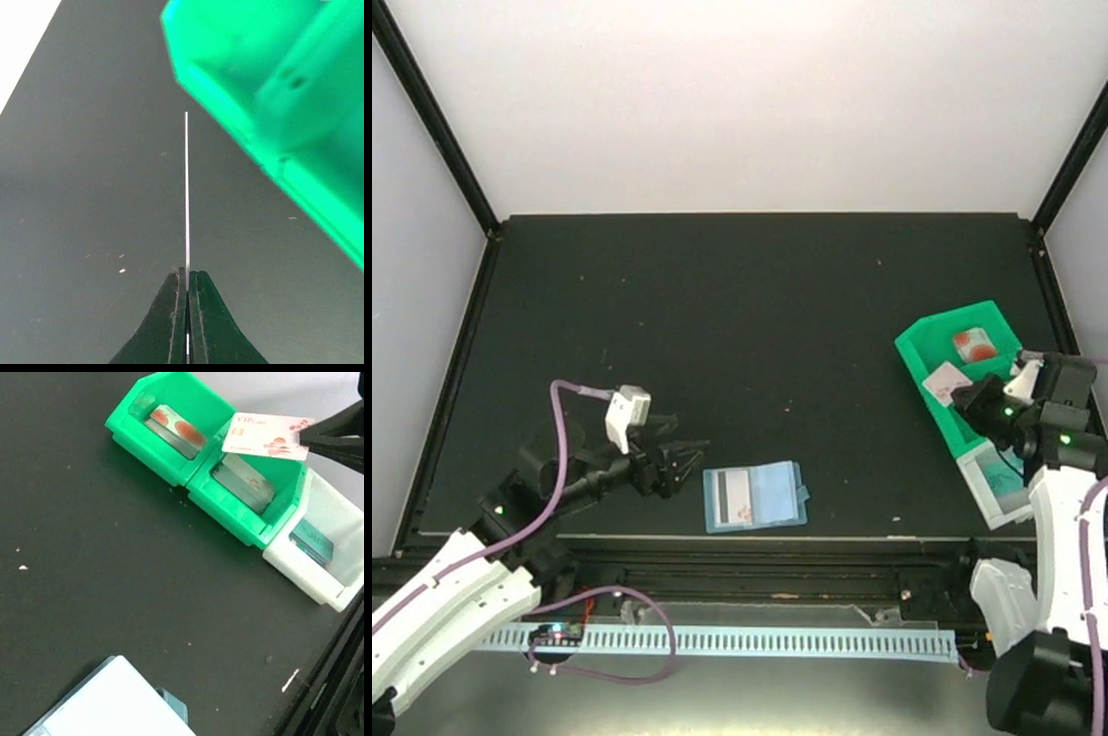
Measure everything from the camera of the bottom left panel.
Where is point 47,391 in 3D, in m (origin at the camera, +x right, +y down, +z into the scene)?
(-0.165, -0.199, 0.521)

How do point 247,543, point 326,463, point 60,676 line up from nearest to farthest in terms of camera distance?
point 60,676
point 247,543
point 326,463

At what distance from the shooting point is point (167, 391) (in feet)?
2.021

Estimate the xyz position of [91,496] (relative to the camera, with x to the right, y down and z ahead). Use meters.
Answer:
(-0.093, -0.059, 0.445)

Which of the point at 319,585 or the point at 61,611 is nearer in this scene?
the point at 61,611

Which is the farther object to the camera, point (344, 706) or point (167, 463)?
point (167, 463)

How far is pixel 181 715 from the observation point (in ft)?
1.034

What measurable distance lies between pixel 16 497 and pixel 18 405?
5.78 inches

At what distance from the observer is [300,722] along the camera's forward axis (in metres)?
0.415

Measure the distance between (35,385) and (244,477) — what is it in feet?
0.982

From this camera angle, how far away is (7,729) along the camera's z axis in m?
0.262

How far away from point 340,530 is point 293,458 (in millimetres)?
263

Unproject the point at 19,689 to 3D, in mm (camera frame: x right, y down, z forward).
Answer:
(-106, 89, 281)

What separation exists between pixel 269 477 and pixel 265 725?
0.372 meters

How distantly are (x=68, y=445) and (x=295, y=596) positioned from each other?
32.4cm

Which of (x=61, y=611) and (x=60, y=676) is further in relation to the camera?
(x=61, y=611)

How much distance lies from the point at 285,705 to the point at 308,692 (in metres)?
0.046

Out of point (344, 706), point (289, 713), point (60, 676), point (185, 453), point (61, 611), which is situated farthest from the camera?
point (185, 453)

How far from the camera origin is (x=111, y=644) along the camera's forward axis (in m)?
0.345

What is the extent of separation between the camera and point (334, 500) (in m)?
0.633

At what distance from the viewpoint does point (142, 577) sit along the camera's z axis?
0.412 meters

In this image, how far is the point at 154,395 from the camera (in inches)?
23.15

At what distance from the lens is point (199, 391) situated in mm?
621
